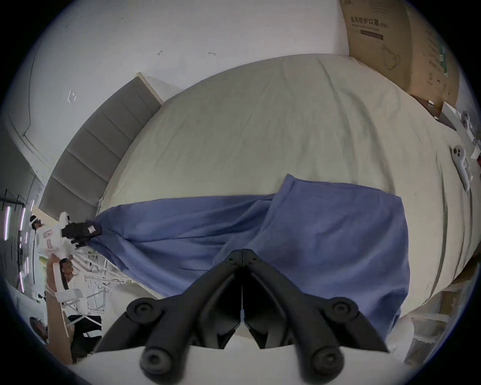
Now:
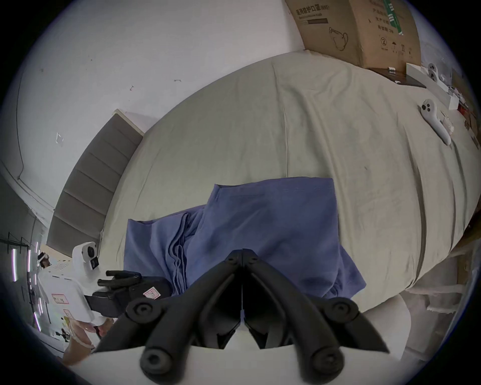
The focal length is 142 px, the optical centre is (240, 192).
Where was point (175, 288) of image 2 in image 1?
hidden
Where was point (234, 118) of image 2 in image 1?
[288, 105]
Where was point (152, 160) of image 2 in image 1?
[175, 129]
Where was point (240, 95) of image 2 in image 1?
[289, 83]
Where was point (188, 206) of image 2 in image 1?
[231, 191]
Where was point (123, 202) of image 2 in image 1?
[133, 171]
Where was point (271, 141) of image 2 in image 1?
[337, 142]
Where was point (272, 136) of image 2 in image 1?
[337, 137]
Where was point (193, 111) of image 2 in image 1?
[229, 87]
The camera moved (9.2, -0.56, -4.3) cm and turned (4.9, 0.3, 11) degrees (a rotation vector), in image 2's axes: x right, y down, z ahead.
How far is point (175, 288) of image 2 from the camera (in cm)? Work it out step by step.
Match in image 1: hidden, so can't triangulate
Estimated depth ~ 17.7 cm
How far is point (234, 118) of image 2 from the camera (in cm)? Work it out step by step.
Match in image 1: (288, 105)
Lens distortion: too large to triangulate
Estimated depth ~ 35.8 cm
